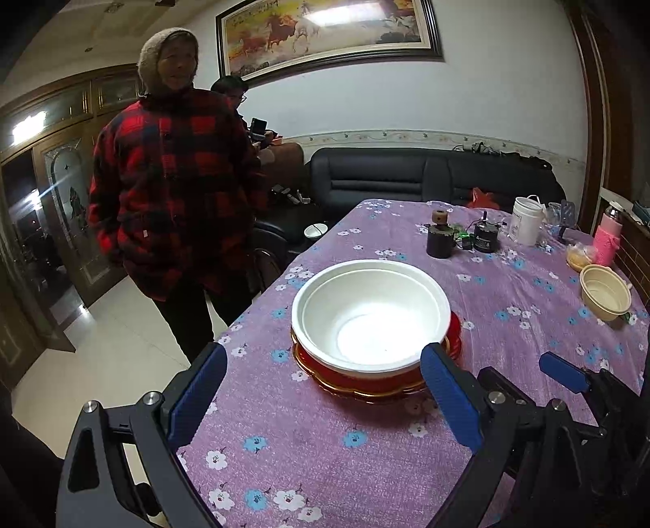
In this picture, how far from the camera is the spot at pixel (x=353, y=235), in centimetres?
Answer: I'd estimate 59.7 centimetres.
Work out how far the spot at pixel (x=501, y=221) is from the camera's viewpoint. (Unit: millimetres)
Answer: It's roughly 474 millimetres from the lens.
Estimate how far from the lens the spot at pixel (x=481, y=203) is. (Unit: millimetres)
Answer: Depth: 1048 millimetres.
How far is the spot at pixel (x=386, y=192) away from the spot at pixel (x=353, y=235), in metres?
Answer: Approximately 1.085 metres.
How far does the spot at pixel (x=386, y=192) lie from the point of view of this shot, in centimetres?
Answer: Around 153.2 centimetres.
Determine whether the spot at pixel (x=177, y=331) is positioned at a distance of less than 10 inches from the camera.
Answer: No.
